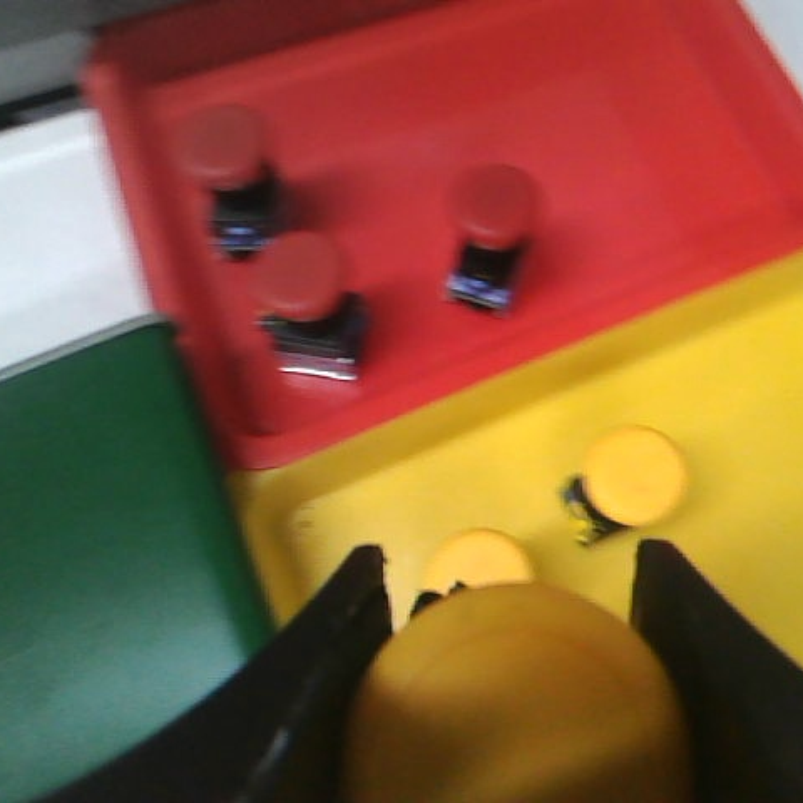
If the camera pans left, will the red tray at (x=685, y=166) drift toward the middle of the frame? no
Suppose this photo were printed on window glass so it reads correctly from indoors. Seen from indoors, is the red button at (x=494, y=196) to the left or right of the yellow button at (x=633, y=469)? left
If this picture were rotated 90 degrees counterclockwise, which of the red button at (x=494, y=196) or the yellow button at (x=633, y=469) would be further left? the red button
If the yellow button at (x=633, y=469) is dragged toward the red button at (x=494, y=196), which side of the yellow button at (x=633, y=469) leads, right or left? left
